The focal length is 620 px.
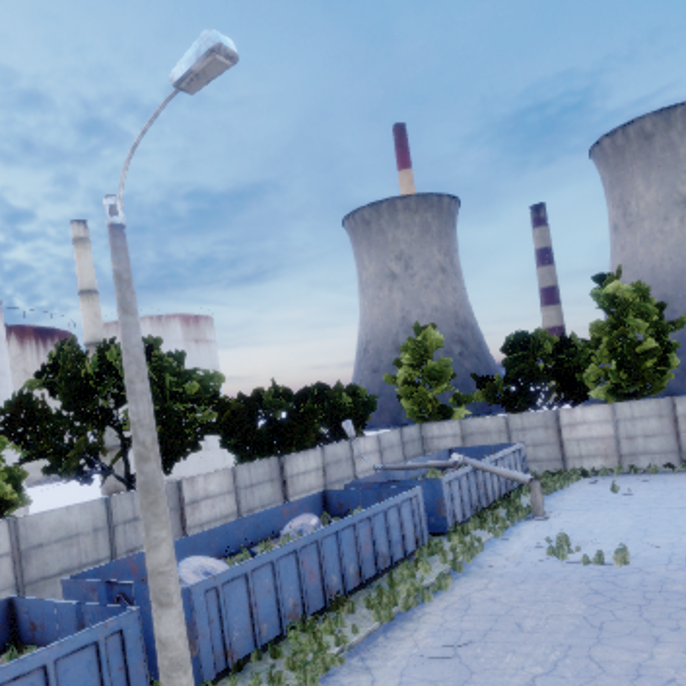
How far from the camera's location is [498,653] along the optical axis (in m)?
12.5

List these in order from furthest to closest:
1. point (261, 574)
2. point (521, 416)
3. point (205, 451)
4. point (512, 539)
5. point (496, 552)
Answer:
point (205, 451)
point (521, 416)
point (512, 539)
point (496, 552)
point (261, 574)

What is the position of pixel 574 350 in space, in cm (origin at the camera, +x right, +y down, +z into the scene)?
(1441, 77, 3947)

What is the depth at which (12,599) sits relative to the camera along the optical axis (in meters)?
13.3

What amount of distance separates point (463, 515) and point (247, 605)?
13.4 m

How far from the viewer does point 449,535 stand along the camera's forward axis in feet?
74.3

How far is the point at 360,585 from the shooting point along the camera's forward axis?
1809 centimetres

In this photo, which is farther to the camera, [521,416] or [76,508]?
[521,416]

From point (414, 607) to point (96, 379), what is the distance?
50.9 feet

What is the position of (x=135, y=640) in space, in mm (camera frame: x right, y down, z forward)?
(-3887, 5591, 10968)

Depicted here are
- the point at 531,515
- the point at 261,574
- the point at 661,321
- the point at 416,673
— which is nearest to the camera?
the point at 416,673

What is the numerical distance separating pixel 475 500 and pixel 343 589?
10964 mm

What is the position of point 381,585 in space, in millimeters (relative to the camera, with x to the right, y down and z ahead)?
(1168, 7471, 18247)

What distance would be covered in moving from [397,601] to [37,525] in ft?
33.7

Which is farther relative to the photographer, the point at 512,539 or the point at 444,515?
the point at 444,515

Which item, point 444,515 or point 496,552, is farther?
point 444,515

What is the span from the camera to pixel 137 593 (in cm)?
1308

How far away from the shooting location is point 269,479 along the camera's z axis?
25995 mm

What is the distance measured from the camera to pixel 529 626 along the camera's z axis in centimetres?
1375

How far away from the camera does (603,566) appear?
17519mm

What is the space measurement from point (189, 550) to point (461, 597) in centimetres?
804

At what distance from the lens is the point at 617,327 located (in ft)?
117

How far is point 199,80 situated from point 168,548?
6.24 metres
